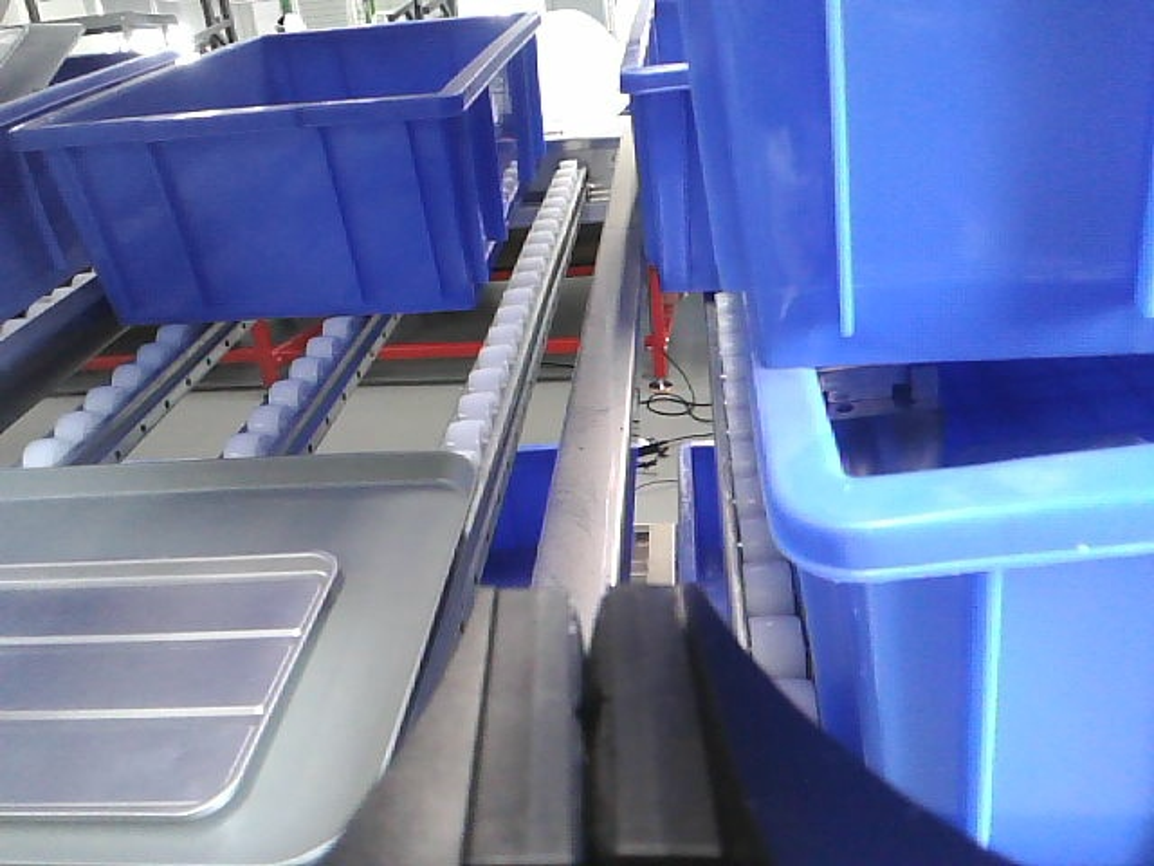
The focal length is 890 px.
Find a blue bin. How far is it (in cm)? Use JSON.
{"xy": [327, 172], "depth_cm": 65.8}
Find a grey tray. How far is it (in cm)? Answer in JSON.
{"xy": [386, 513], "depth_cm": 45.0}
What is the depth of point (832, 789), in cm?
7.0
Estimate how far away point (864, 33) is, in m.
0.20
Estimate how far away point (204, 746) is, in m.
0.33
